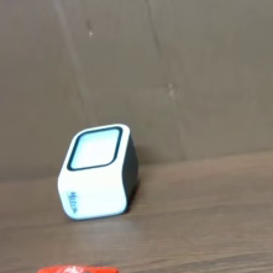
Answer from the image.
<question>Please tell me the depth of pixel (31,38) as seen from the camera.</question>
<answer>About 67.8 cm.</answer>
<question>What is the distance between the camera and pixel (97,162)?</question>
<answer>Estimated at 55.9 cm.</answer>
<question>Going by depth from the camera, is pixel (269,199) the nearer one relative to pixel (220,47)? (yes/no)</question>
<answer>Yes.</answer>
<question>Depth reading at pixel (140,91)?</question>
<answer>About 64.7 cm from the camera.</answer>
